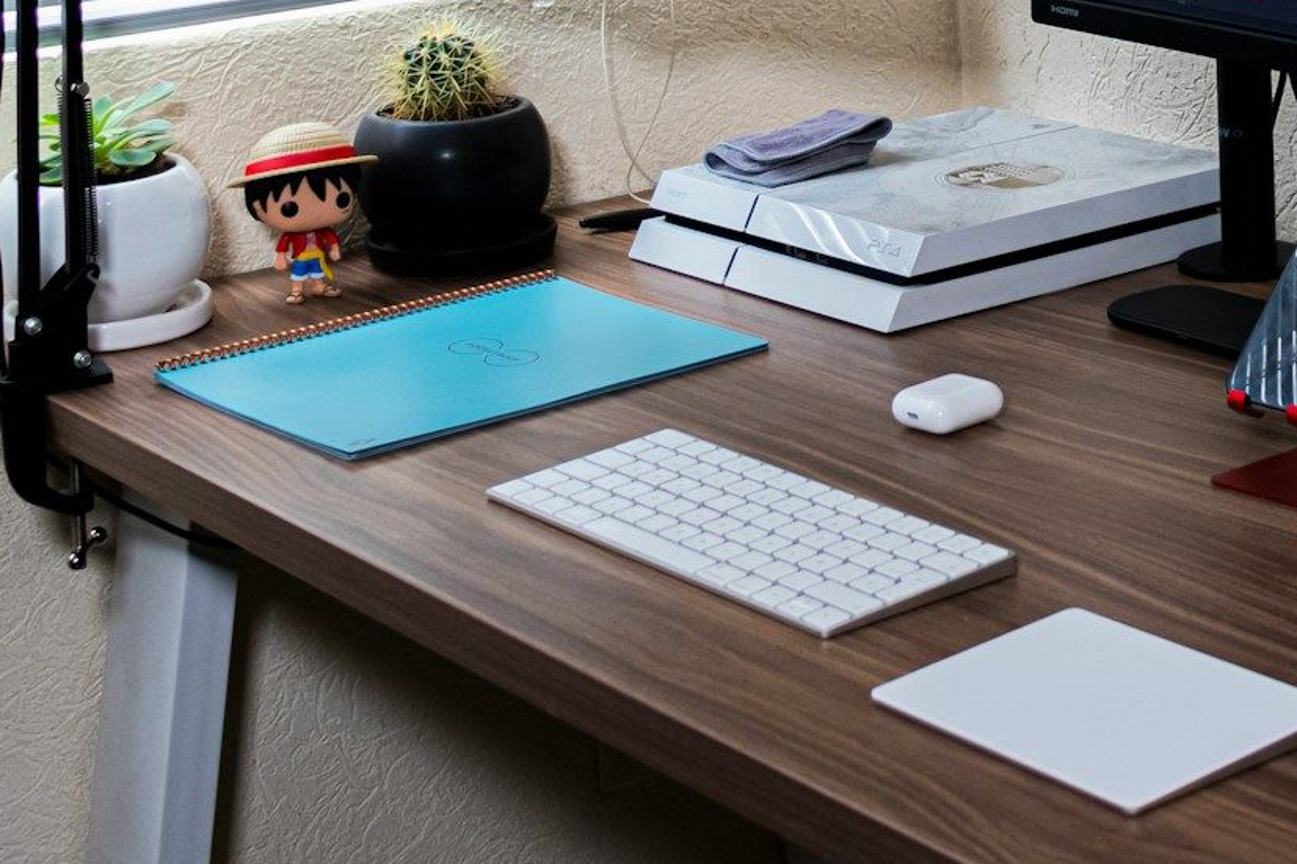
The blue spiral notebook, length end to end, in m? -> Around 0.29 m long.
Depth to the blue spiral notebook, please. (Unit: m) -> The camera is 1.80 m from the blue spiral notebook.
